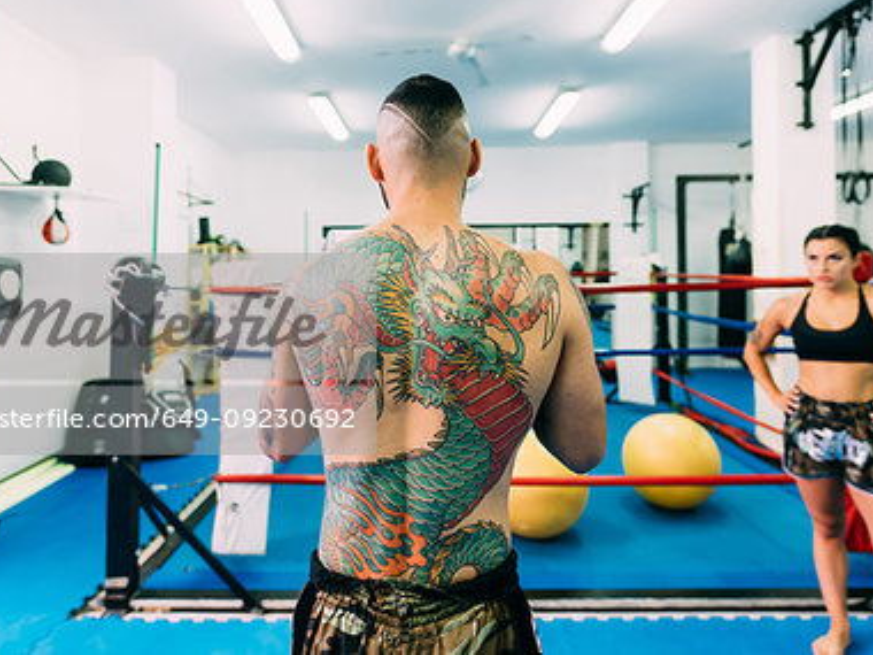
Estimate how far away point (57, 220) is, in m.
4.105
